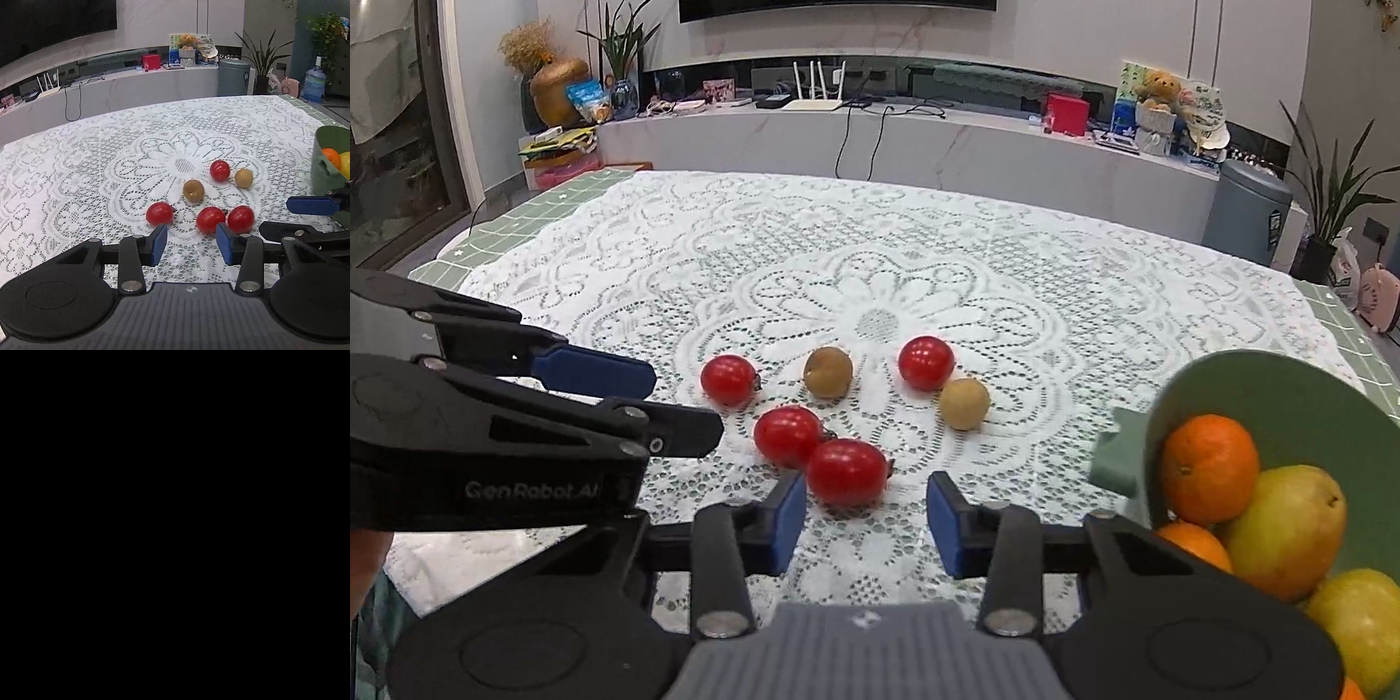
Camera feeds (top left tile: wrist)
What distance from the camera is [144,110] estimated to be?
0.495 m

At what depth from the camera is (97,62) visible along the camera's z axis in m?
1.436

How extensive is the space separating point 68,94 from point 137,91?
0.533 m

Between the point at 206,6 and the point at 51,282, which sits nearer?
the point at 51,282

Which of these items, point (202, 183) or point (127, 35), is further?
point (127, 35)

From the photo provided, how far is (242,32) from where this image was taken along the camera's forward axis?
5.062ft

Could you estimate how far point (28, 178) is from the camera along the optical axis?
0.309 meters

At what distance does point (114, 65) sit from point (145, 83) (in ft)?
1.353

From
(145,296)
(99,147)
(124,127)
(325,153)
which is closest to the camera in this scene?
(145,296)

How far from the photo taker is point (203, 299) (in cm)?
5.0

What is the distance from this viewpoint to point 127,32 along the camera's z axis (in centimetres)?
131.7

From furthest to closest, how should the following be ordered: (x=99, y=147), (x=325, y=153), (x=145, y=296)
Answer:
(x=99, y=147)
(x=325, y=153)
(x=145, y=296)

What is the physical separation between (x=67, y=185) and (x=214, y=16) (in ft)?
6.269

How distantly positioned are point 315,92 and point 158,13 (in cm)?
191.6

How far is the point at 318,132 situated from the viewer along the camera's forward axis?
235mm

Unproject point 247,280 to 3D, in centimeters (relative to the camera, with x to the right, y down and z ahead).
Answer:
(2.5, 3.7, 6.0)

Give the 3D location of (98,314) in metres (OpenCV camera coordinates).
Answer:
(-0.023, 0.039, 0.044)

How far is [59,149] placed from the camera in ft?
1.235

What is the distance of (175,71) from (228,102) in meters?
1.087

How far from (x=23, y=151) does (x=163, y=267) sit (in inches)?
17.63

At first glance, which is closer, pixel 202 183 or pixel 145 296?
pixel 145 296

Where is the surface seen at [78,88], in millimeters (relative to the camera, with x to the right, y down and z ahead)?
(-728, -635, 1265)

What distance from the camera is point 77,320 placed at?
39 millimetres
